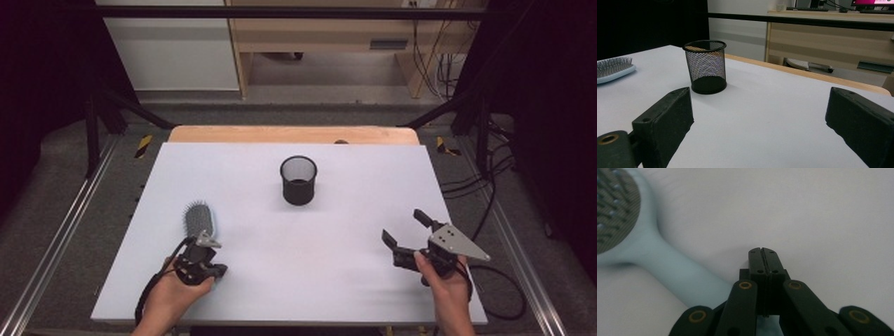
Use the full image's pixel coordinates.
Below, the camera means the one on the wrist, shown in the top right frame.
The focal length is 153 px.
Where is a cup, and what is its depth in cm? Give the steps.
Position in the image: (706, 67)
Opposite edges: (688, 67), (724, 67)
Size in the image = 724 - 688 = 36 px
Physical size ~ 7.4 cm
Depth = focal length * physical size / size in the image = 153 * 7.4 / 36 = 31.5 cm
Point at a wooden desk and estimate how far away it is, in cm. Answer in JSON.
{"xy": [829, 38], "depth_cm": 123.7}
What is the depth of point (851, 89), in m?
0.357
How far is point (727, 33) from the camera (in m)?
1.693
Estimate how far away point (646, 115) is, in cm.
6.3
